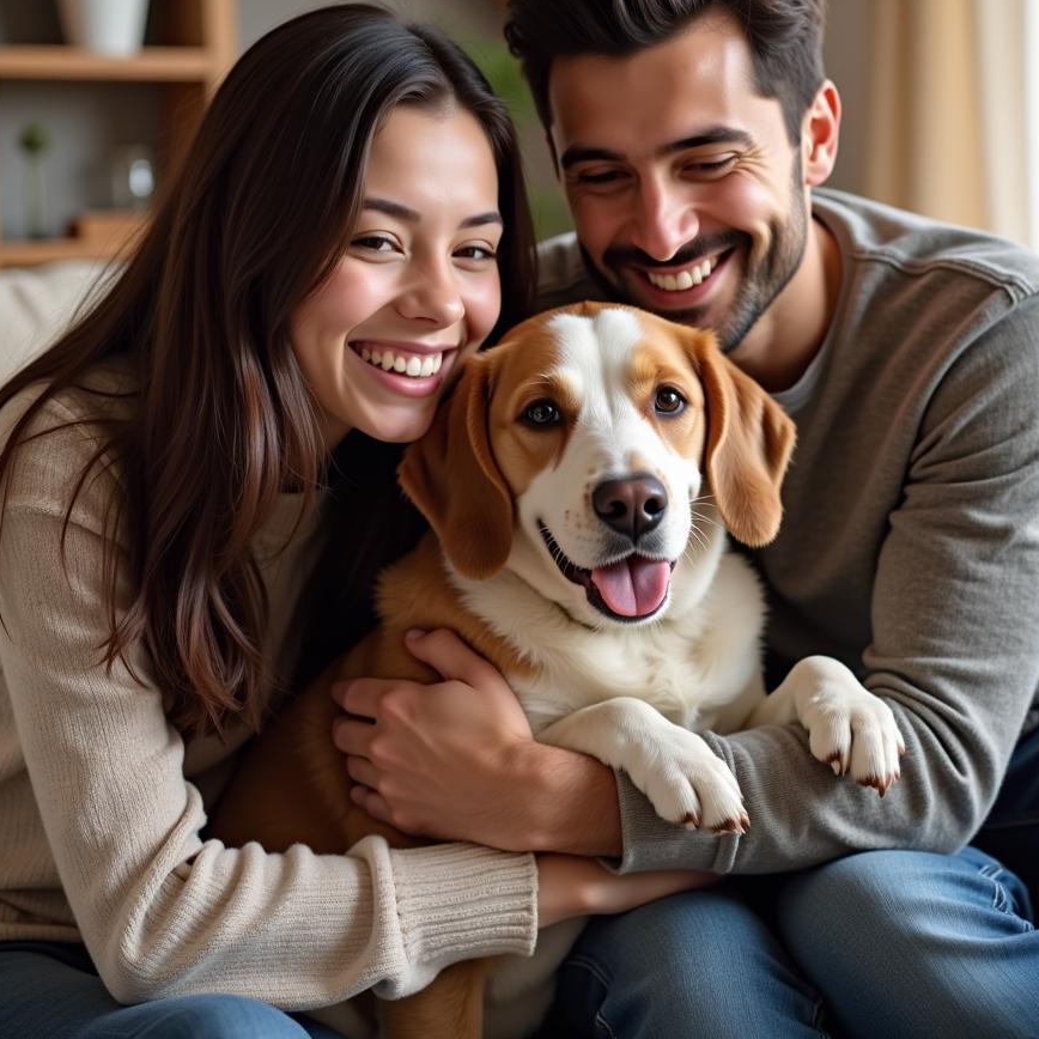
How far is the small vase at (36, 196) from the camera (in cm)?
457.0
